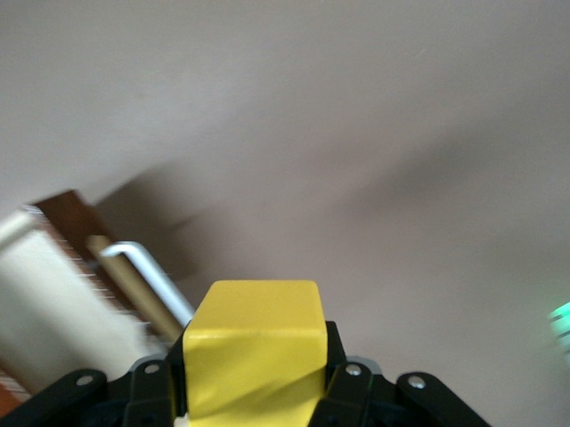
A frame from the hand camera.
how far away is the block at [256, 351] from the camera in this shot 11.7cm.
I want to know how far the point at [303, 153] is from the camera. 49.5cm.
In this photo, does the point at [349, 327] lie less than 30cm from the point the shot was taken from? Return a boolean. False
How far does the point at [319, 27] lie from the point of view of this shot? 44.5cm.
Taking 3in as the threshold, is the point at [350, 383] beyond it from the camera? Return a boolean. True
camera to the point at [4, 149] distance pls 49.3cm.
